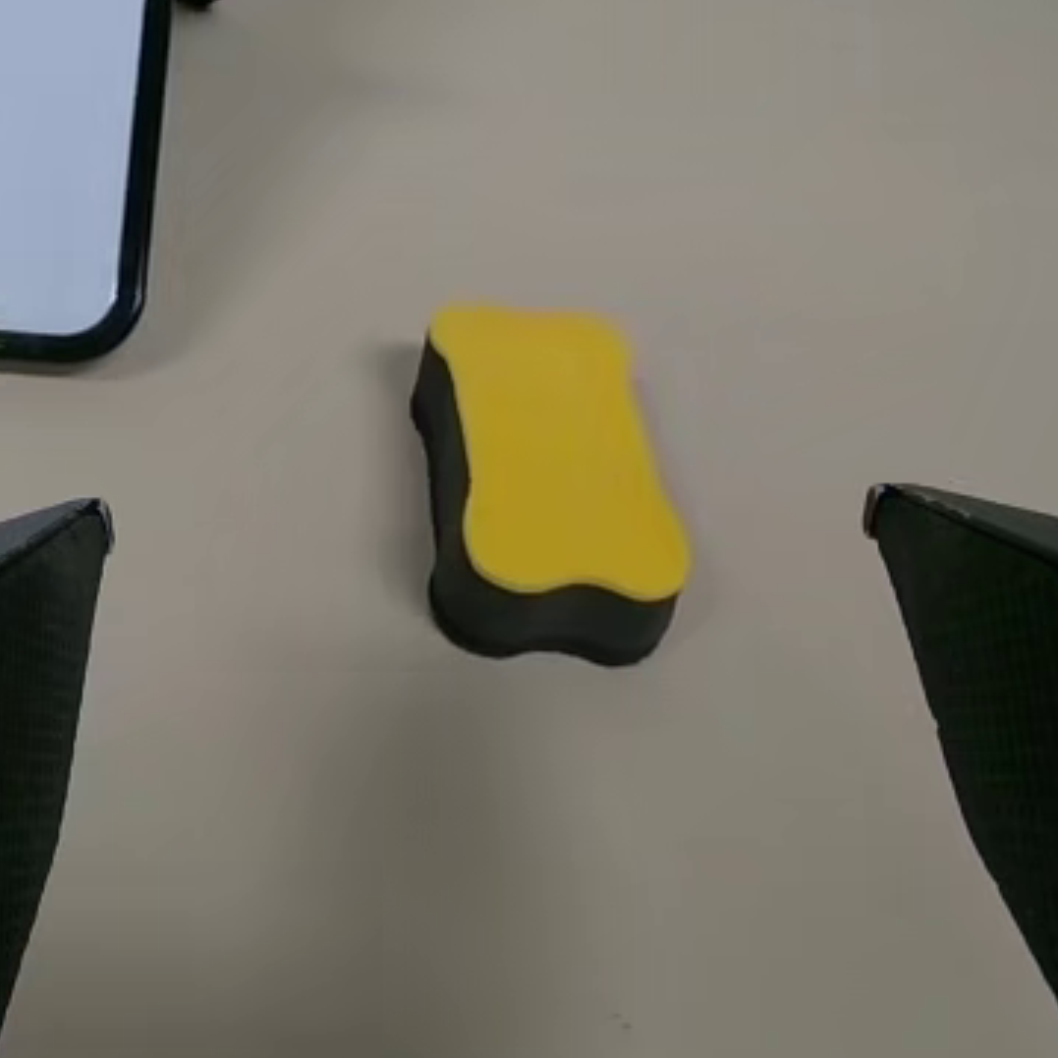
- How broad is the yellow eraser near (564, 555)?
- approx. 1.5 in
